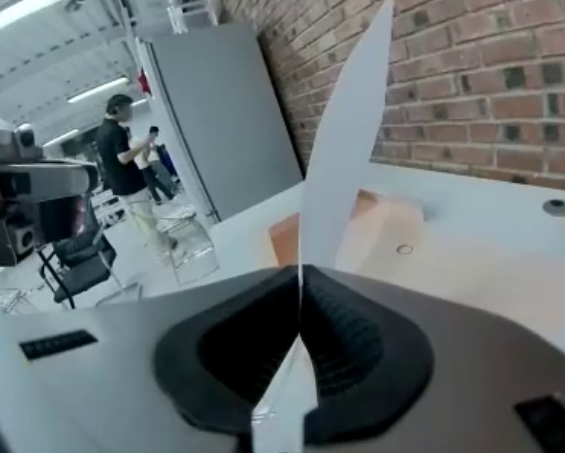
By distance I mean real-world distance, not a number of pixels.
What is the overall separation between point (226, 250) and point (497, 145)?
71.6 centimetres

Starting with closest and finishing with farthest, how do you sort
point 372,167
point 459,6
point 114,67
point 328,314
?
point 328,314, point 459,6, point 372,167, point 114,67

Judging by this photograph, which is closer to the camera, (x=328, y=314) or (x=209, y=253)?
(x=328, y=314)

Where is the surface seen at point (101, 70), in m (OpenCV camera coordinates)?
(-3.478, -2.565, 3.075)

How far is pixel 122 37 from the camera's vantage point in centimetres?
220.5

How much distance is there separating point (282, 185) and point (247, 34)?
79.2cm

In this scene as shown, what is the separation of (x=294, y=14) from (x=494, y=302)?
1.051m

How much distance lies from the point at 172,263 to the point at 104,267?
0.736 metres

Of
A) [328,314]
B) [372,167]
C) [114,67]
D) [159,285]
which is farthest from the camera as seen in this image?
[114,67]

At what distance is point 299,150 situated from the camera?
1258 millimetres

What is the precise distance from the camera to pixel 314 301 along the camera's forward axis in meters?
0.103

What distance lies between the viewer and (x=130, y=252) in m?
2.840

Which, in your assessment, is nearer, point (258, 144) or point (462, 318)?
point (462, 318)

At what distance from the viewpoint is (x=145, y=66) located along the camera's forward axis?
0.747 metres

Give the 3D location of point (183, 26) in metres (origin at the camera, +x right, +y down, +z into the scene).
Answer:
(-0.500, -0.888, 0.783)

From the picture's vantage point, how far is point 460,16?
0.861ft

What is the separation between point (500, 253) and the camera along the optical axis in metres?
0.287

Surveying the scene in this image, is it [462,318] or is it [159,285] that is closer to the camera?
[462,318]

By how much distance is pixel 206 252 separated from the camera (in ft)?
7.351

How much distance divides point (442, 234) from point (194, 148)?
967mm

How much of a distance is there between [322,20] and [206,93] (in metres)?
0.588

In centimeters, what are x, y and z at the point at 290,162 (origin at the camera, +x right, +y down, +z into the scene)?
(3.8, -33.2, 118.5)

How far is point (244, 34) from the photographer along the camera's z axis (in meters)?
0.852
